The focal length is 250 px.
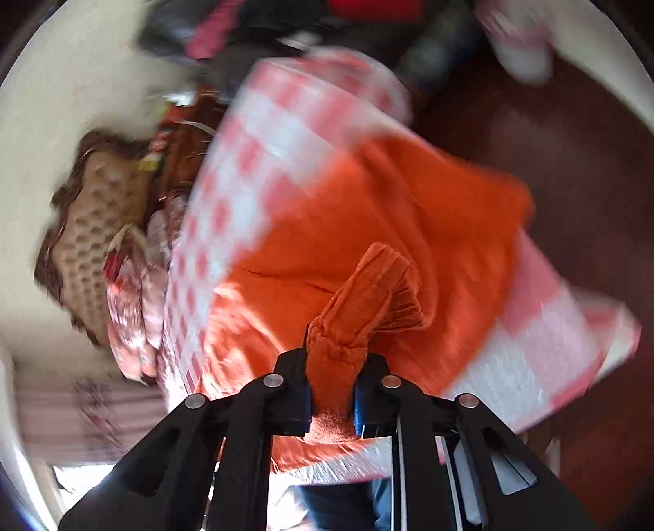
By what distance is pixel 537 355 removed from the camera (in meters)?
0.11

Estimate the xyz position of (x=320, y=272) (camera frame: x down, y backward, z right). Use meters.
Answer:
(0.000, -0.174, -0.007)

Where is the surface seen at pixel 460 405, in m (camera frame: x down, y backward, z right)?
(0.042, -0.063, 0.041)

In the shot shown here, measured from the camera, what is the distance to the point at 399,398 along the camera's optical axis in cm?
6.8

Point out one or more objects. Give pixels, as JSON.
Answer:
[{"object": "pants", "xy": [368, 229]}]

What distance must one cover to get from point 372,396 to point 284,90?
31.8 centimetres

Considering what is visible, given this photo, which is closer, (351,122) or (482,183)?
(482,183)

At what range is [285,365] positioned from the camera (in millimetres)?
88

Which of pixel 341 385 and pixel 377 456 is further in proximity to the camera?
pixel 377 456

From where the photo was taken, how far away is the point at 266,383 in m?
0.07

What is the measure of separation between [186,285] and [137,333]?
3.142 feet

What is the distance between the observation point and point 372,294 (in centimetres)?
8.9

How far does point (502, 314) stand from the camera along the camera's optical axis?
0.13 meters

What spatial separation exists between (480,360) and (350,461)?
15.9cm

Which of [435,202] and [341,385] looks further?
[435,202]

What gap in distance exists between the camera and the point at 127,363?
1.24 m

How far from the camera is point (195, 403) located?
0.06 m

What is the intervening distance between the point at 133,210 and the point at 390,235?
1.47 meters
